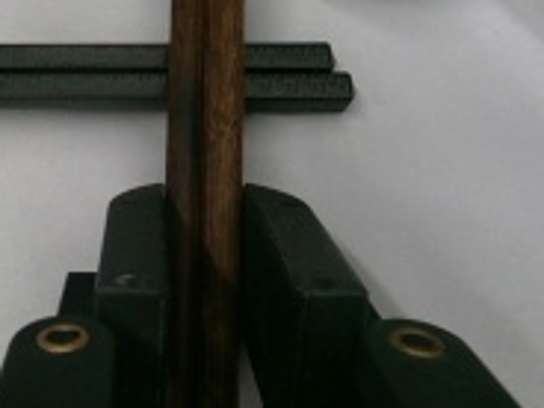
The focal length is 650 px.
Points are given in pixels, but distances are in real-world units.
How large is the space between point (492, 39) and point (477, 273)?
48 mm

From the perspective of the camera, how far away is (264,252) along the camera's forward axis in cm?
7.9

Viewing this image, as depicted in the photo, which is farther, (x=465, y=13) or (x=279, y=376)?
(x=465, y=13)

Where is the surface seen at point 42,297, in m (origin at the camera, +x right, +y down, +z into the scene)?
(-0.039, 0.016, 0.105)

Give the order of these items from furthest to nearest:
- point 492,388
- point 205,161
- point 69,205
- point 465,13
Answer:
point 465,13 → point 69,205 → point 205,161 → point 492,388

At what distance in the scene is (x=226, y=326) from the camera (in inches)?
3.26

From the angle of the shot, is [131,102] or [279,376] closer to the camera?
[279,376]

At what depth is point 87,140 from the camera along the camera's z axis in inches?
4.52

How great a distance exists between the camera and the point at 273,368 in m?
0.075

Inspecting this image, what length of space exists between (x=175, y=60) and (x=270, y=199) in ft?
0.081

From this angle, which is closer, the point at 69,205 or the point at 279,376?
the point at 279,376

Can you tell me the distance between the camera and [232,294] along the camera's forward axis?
0.084m

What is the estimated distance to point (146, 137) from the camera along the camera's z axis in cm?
11.7

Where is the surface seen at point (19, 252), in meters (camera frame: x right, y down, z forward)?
(-0.044, 0.009, 0.106)

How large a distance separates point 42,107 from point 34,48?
1.2 centimetres

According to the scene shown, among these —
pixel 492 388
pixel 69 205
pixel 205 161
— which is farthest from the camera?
pixel 69 205

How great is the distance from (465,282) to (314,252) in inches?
2.05

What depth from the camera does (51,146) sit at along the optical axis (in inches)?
4.47

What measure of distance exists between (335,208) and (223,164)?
37 mm

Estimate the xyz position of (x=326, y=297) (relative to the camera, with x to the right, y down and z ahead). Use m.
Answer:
(0.005, 0.009, 0.067)

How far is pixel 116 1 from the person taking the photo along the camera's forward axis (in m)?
0.125

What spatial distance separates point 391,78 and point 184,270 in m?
0.065

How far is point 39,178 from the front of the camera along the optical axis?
11.1 centimetres
